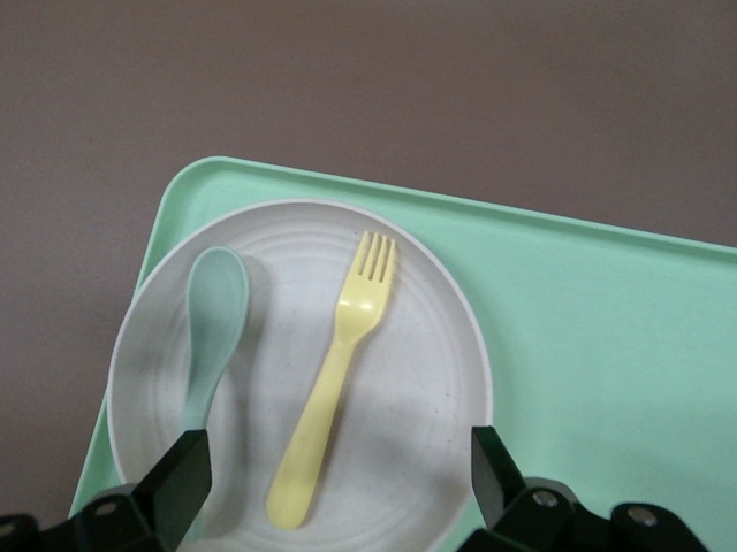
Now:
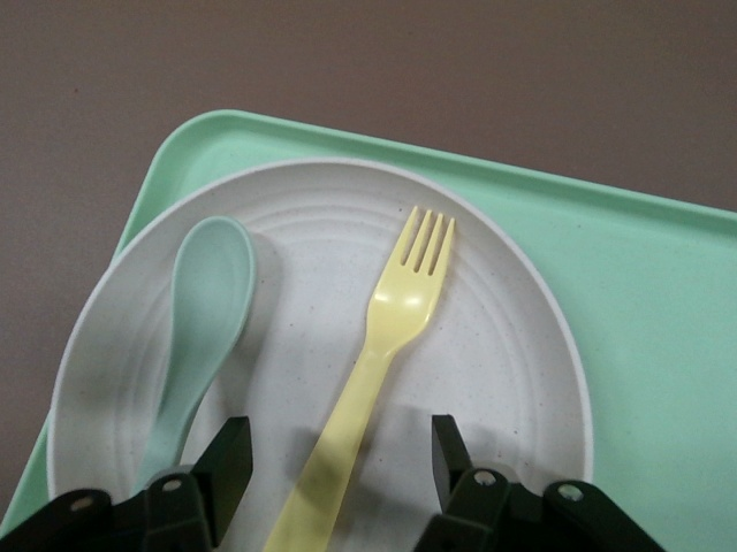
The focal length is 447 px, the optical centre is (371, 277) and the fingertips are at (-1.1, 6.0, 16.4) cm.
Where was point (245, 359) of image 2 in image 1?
[247, 352]
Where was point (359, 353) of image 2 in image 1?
[331, 343]
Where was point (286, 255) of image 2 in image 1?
[272, 271]
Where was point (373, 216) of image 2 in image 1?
[336, 238]
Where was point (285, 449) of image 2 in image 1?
[281, 416]
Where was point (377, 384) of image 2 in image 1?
[344, 366]
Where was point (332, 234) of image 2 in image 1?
[305, 252]
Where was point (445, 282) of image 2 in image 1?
[392, 286]
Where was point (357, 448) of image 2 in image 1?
[333, 413]
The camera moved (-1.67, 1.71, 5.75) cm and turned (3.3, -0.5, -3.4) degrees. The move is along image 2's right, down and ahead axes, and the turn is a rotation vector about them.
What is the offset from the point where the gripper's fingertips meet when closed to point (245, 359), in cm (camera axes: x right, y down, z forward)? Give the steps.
Same point in image 1: (247, 352)
Lens distortion: small
With the camera's turn undone = (247, 352) rotated by (-3.3, 0.5, 3.4) degrees = (245, 371)
Disparity in y = 371 − 359 = 12 px
Pixels from centre = 371 − 277 = 94 px
Depth = (focal length × move down − pixels from centre × move ahead) ÷ disparity = (447 × 1.71 − 94 × 5.75) ÷ 12 = (764.37 − 540.5) ÷ 12 = 223.87 ÷ 12 = 18.7 cm
Right of the camera = (x − centre x) × depth ÷ focal length = (245 − 371) × 18.7 ÷ 447 = -5.3 cm
Down from the camera = (y − centre y) × depth ÷ focal length = (359 − 277) × 18.7 ÷ 447 = 3.4 cm
From the fingertips = (right, down, depth) − fingertips = (-5.3, 3.4, 18.7) − (-1.1, 6.0, 16.4) = (-4.2, -2.6, 2.3) cm
Between the fingers? no
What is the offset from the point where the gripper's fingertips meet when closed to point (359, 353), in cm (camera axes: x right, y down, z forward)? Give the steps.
Same point in image 1: (331, 343)
Lens distortion: small
With the camera's turn undone = (331, 343) rotated by (-3.3, 0.5, 3.4) degrees = (330, 367)
Disparity in x = 330 − 359 = -29 px
Pixels from centre = 330 − 371 = -41 px
Depth = (focal length × move right − pixels from centre × move ahead) ÷ disparity = (447 × (-1.67) − (-41) × 5.75) ÷ (-29) = (-746.49 − (-235.75)) ÷ (-29) = -510.74 ÷ (-29) = 17.6 cm
Right of the camera = (x − centre x) × depth ÷ focal length = (359 − 371) × 17.6 ÷ 447 = -0.5 cm
Down from the camera = (y − centre y) × depth ÷ focal length = (353 − 277) × 17.6 ÷ 447 = 3.0 cm
From the fingertips = (right, down, depth) − fingertips = (-0.5, 3.0, 17.6) − (-1.1, 6.0, 16.4) = (0.6, -3.0, 1.2) cm
Between the fingers? no
